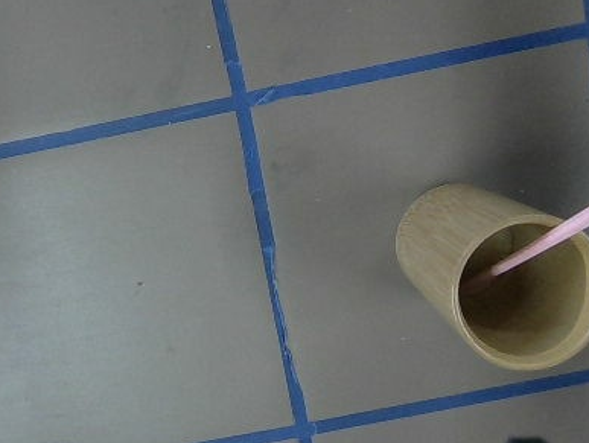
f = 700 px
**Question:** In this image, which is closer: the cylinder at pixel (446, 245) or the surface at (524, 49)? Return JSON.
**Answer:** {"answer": "cylinder at pixel (446, 245)"}

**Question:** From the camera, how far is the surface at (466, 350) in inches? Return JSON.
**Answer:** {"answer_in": 20.2}

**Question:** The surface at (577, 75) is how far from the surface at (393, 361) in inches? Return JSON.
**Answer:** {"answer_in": 9.1}

